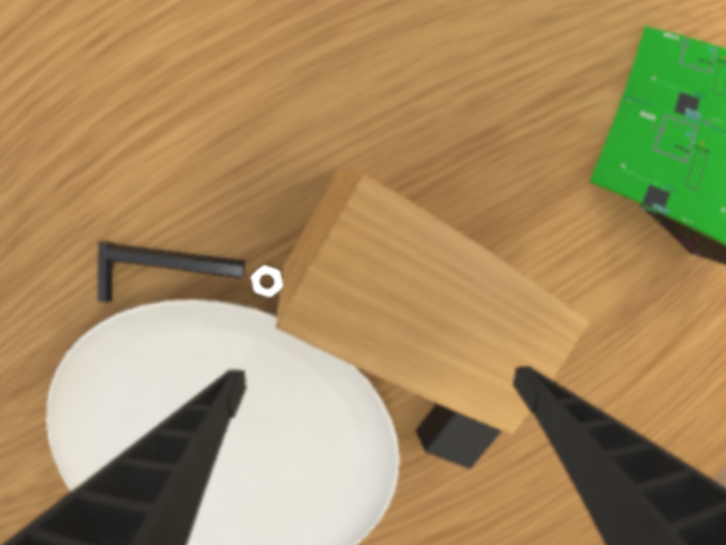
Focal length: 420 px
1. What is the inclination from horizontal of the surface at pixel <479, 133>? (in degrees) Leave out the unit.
0
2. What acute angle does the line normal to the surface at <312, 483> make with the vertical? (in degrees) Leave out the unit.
0
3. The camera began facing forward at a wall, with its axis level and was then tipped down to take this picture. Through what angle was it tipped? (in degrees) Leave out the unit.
73
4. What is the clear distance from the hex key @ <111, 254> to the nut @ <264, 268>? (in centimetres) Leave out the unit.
0.4
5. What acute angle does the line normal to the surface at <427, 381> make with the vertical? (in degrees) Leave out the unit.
0
